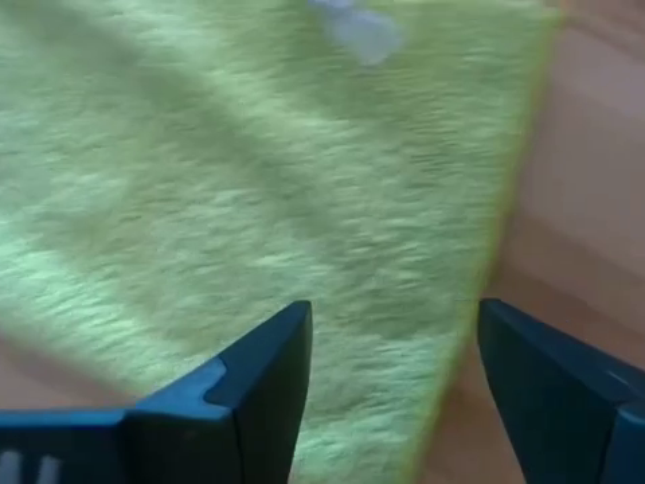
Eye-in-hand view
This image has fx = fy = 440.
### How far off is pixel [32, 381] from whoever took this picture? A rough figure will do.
6in

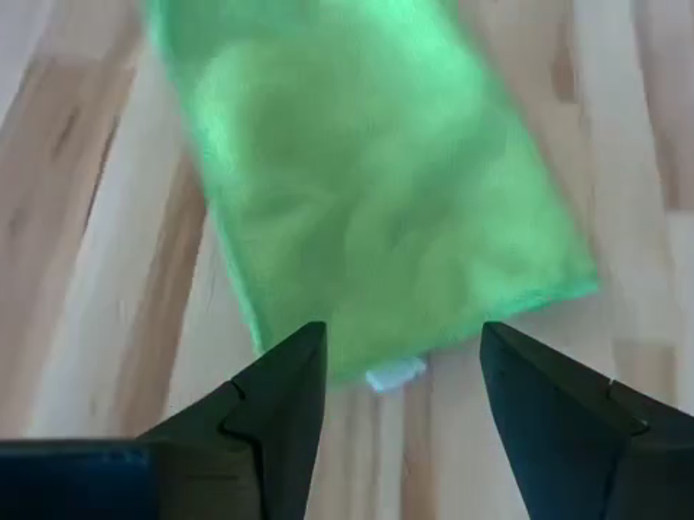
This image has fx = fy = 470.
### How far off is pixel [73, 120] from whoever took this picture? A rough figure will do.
8in

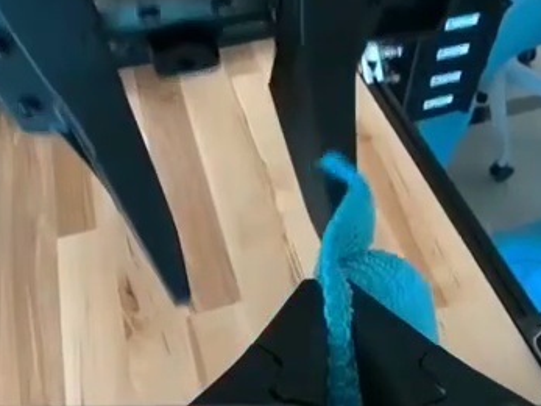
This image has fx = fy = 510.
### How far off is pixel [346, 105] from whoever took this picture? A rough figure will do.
5in

